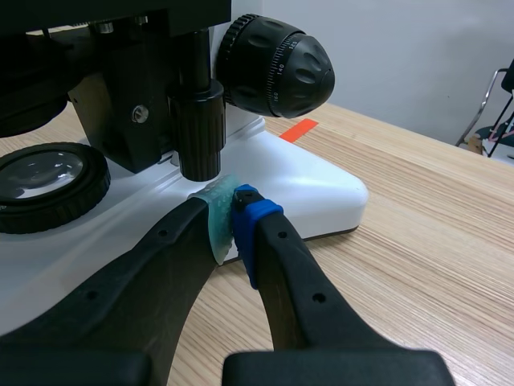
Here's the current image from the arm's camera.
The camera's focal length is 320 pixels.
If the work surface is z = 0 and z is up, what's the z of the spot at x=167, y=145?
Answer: 0.082m
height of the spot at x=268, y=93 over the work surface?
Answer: 0.120m
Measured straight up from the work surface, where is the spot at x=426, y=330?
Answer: 0.000m
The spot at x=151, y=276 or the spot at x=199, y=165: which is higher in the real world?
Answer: the spot at x=151, y=276
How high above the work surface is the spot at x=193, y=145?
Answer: 0.108m
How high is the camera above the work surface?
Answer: 0.189m
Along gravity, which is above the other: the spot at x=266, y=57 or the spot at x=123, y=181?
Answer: the spot at x=266, y=57
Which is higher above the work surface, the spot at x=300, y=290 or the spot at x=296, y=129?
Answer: the spot at x=300, y=290
